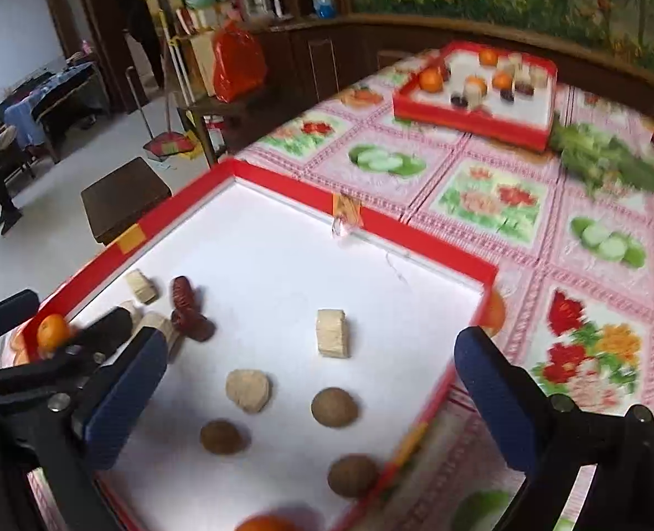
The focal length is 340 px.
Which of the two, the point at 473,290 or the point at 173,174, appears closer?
the point at 473,290

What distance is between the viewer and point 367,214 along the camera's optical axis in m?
0.214

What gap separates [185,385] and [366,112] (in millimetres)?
331

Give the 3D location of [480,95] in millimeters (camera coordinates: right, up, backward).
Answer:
(182, 191, -330)

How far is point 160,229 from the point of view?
24.2 cm

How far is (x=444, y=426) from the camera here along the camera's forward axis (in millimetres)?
146

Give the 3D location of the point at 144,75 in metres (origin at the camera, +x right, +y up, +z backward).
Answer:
(-1.943, 2.003, -2.842)

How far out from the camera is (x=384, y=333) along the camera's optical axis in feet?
0.595

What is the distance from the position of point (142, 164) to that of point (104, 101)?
8.445 ft

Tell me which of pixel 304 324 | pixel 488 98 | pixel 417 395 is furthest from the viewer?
pixel 488 98

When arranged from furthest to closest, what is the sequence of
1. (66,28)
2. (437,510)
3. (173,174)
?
(66,28)
(173,174)
(437,510)

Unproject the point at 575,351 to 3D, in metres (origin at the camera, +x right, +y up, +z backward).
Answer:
(0.143, -0.053, -0.154)

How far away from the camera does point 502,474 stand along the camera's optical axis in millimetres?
123

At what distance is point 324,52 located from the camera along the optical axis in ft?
3.541

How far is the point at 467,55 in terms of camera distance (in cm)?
43.8

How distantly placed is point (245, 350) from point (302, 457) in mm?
67

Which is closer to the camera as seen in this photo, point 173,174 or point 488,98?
point 488,98

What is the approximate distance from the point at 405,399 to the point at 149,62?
3.781 metres

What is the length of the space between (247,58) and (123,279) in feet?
3.723

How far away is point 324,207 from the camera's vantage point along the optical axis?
0.774ft

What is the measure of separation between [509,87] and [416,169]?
222 millimetres

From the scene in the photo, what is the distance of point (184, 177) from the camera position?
5.175 ft

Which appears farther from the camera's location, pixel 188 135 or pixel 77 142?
pixel 77 142
